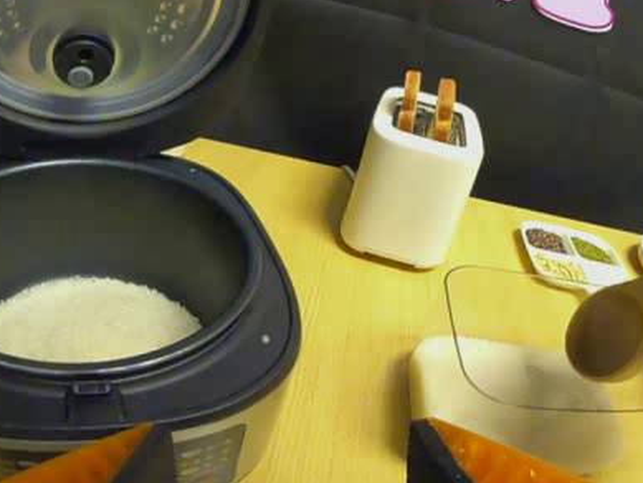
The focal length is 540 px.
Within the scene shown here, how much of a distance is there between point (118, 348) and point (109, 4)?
25.0 centimetres

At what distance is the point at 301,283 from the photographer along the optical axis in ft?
1.71

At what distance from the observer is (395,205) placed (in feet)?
1.77

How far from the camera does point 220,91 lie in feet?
1.12

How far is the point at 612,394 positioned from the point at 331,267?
32.3 cm

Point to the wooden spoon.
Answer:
(620, 329)

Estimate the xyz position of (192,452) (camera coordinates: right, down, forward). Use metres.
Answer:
(-0.057, 0.111, 0.219)

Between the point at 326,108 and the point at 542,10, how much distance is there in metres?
0.38

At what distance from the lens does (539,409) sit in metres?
0.38

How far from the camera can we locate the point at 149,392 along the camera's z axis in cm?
20.5

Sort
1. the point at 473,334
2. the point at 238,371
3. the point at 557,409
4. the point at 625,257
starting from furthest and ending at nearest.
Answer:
the point at 625,257 → the point at 473,334 → the point at 557,409 → the point at 238,371

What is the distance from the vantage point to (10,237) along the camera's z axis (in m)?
0.31

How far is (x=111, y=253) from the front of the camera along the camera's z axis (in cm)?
37.0

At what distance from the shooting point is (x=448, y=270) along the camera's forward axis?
593 millimetres

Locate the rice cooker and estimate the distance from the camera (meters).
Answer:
(86, 329), 0.327 meters

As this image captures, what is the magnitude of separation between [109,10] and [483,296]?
476 mm

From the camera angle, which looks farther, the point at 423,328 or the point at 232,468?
the point at 423,328

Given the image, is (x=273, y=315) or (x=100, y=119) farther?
(x=100, y=119)

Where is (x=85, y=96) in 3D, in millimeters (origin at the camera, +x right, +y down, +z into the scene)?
(-158, -107, 315)
